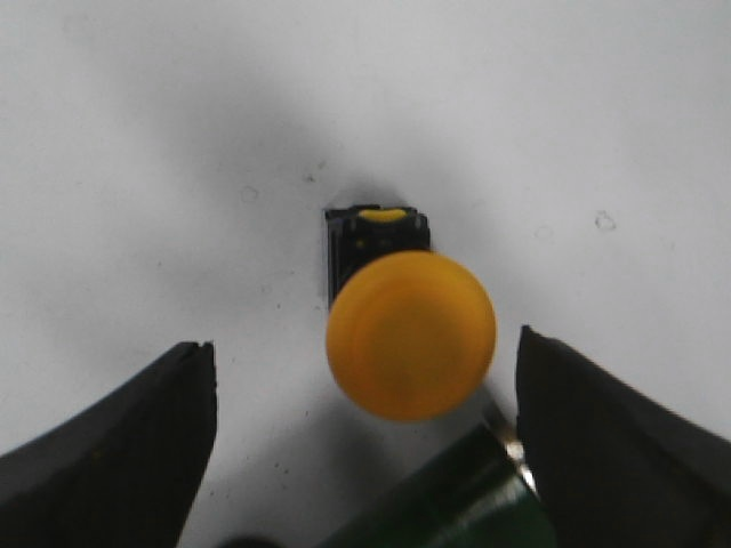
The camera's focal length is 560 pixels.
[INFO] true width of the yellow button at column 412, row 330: 1.5 in
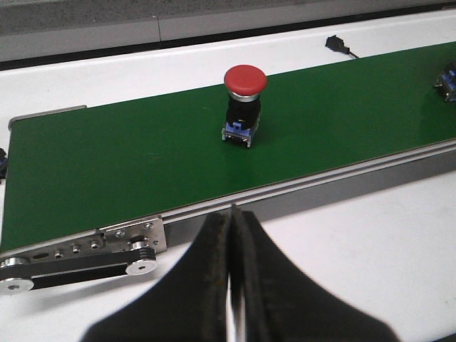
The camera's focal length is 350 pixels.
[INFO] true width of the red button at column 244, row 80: 1.4 in
